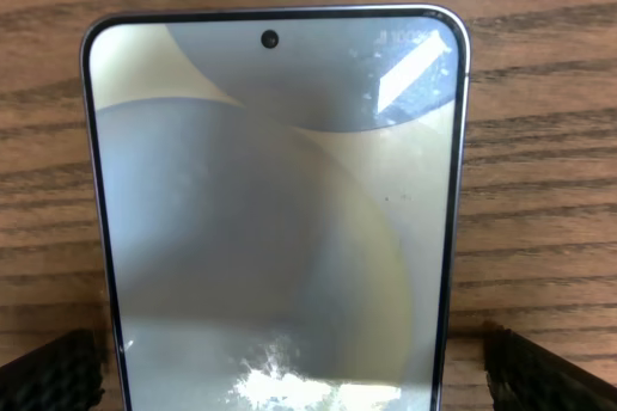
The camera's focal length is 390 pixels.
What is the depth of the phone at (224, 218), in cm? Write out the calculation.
Physical size ≈ 7.9 cm
Edge pixels: (99, 218), (454, 218)
Size in the image = 454 - 99 = 355 px
Distance from the camera = focal length · physical size / size in the image = 390 · 7.9 / 355 = 8.7 cm
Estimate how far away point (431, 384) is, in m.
0.096
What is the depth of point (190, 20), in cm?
7.7
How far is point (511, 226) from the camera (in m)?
0.089
